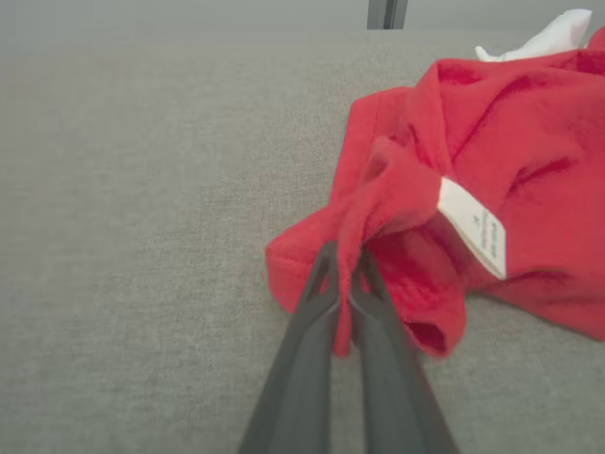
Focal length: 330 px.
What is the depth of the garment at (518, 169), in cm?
15.2
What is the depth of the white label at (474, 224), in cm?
10.7
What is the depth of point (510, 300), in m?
0.13
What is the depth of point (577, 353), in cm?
12.6
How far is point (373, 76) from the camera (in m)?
0.25
